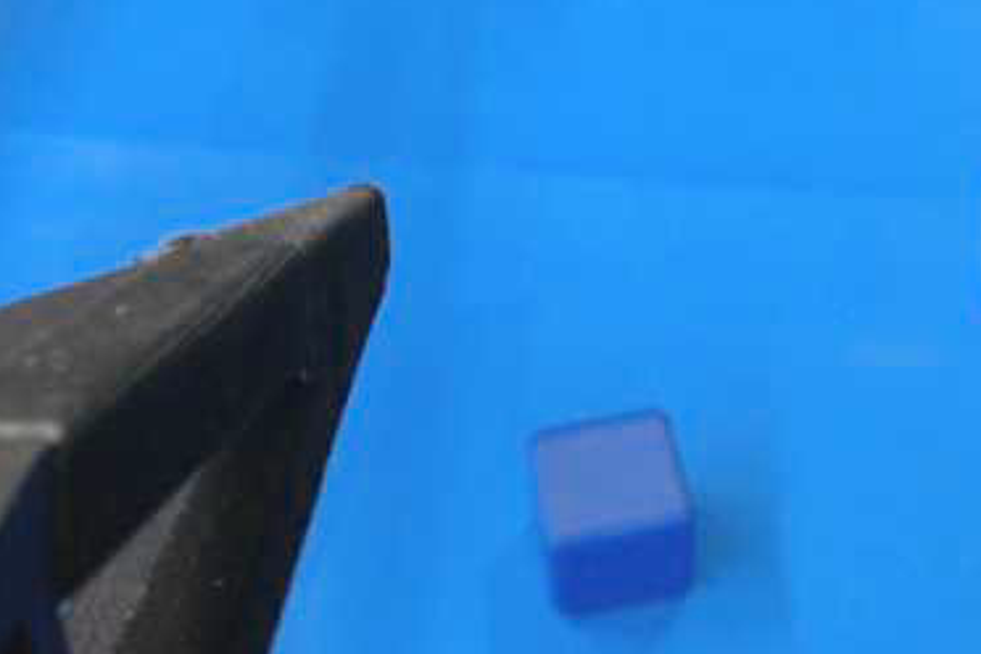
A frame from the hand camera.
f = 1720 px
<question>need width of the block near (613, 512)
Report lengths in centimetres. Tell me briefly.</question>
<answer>From the image, the width of the block near (613, 512) is estimated at 4.0 centimetres.</answer>
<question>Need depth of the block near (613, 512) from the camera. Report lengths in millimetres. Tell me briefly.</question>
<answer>The depth of the block near (613, 512) is 456 millimetres.</answer>
